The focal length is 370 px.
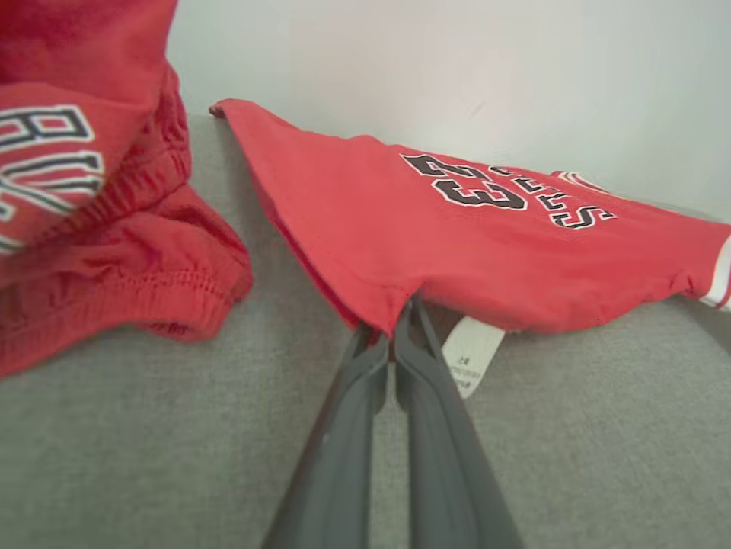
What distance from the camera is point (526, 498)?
0.121m

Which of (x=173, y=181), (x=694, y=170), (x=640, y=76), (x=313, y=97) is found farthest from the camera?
(x=694, y=170)

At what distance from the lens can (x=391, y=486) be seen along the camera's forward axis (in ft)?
0.373

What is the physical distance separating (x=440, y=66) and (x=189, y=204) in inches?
14.95

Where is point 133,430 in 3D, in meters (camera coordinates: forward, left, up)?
(0.106, 0.065, -0.044)

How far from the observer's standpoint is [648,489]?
0.136 metres

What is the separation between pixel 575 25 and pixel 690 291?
35.6 cm

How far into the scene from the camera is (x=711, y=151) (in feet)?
2.027

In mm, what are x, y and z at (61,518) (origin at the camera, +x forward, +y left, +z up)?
(90, 73, -59)

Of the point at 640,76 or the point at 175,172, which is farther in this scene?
the point at 640,76

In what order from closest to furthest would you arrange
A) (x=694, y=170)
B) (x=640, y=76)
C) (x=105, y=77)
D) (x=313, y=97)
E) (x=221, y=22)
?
1. (x=105, y=77)
2. (x=221, y=22)
3. (x=313, y=97)
4. (x=640, y=76)
5. (x=694, y=170)

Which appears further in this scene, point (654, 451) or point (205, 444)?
point (654, 451)

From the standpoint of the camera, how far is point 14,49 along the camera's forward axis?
10.4 cm

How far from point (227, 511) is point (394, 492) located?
0.047 m

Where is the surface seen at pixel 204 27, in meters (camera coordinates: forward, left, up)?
(0.344, 0.152, 0.233)

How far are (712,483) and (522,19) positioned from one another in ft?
1.487

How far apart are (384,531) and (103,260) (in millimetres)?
111

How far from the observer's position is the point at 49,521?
8.9 centimetres

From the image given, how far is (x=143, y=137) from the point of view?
11.8cm

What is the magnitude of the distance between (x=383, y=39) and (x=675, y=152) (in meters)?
0.571

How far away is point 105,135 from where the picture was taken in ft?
0.296

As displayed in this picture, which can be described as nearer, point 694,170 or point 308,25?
point 308,25

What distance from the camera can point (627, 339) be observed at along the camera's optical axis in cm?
19.4
